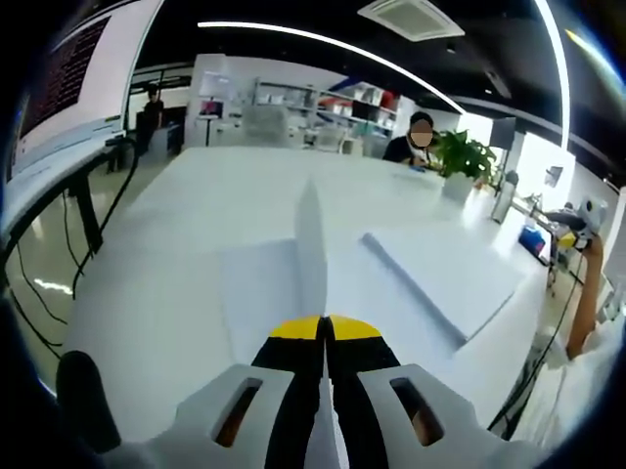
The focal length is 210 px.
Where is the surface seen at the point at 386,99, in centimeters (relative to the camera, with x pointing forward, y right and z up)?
(506.1, 190.1, 387.3)

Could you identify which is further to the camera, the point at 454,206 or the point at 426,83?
the point at 426,83

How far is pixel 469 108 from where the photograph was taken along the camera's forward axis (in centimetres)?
402.8

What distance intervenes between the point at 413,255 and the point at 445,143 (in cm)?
73.3

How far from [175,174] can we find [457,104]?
21.793 ft

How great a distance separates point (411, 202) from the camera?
577 millimetres

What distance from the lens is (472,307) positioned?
0.692 ft

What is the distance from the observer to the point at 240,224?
1.005ft

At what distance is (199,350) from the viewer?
0.409 feet

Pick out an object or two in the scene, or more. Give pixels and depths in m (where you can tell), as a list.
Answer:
- long white table (196, 225): 0.279 m
- single sheet (309, 244)

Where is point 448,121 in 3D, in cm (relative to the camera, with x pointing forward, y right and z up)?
(489.0, 387.9, 333.1)

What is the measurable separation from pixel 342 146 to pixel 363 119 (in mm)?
1439

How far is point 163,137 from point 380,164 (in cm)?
392.6

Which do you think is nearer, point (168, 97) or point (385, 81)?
point (168, 97)

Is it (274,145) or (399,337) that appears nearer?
(399,337)

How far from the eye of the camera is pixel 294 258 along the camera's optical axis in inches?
10.16

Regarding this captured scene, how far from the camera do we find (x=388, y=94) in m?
4.988

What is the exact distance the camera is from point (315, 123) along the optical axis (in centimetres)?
483.5
